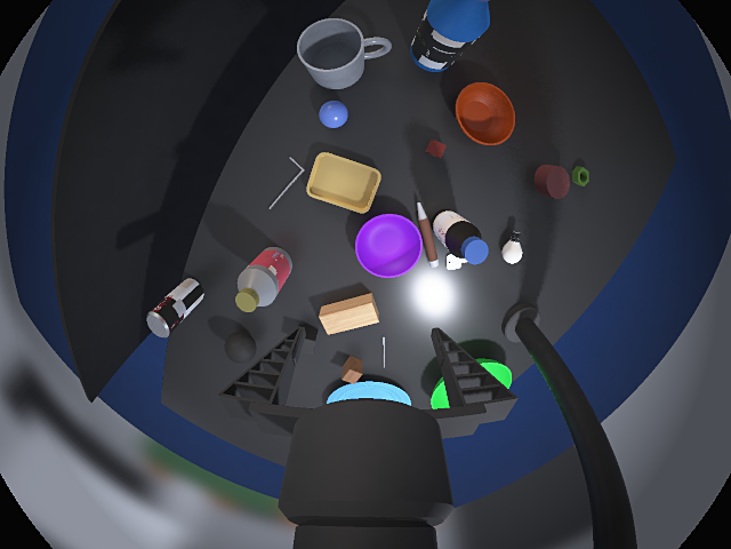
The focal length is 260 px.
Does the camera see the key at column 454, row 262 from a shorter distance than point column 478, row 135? no
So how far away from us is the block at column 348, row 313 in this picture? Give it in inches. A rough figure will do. 17 inches
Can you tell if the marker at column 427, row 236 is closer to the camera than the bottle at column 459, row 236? no
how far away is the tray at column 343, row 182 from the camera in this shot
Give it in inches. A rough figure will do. 14 inches
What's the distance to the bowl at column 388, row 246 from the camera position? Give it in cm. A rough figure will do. 40 centimetres
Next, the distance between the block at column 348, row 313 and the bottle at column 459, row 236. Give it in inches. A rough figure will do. 9 inches
